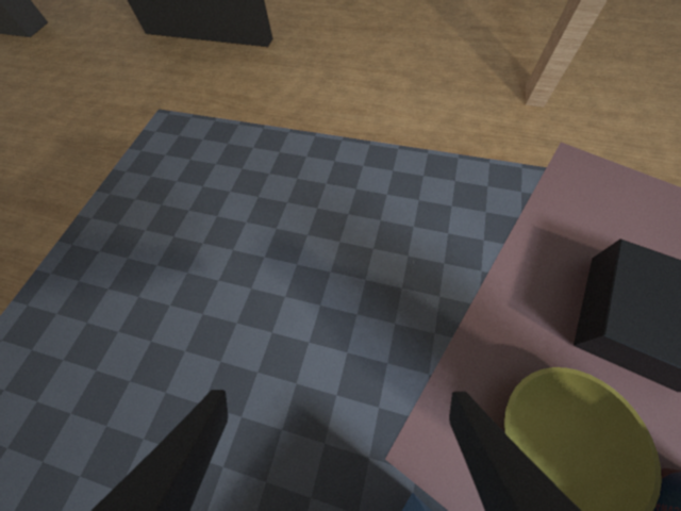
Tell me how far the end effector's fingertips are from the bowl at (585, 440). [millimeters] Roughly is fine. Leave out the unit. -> 200
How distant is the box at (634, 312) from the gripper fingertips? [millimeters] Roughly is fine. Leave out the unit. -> 225
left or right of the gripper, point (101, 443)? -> left
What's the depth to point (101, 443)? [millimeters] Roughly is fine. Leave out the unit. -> 226
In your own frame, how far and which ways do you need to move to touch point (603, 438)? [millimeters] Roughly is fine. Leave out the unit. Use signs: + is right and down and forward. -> (174, 89, 72)
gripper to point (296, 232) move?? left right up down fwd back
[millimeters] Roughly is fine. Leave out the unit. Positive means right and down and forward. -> (-41, -22, 199)
